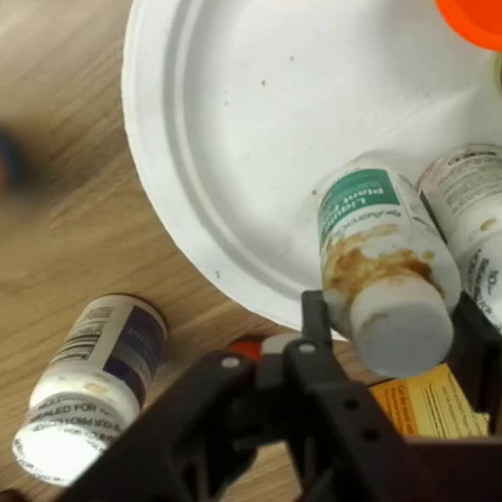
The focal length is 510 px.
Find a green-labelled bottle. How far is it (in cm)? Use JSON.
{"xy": [378, 230], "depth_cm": 15.8}
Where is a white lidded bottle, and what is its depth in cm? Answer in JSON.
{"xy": [497, 216], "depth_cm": 16.6}
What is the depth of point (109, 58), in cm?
20.7
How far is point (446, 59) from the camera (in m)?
0.203
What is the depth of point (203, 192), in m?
0.213
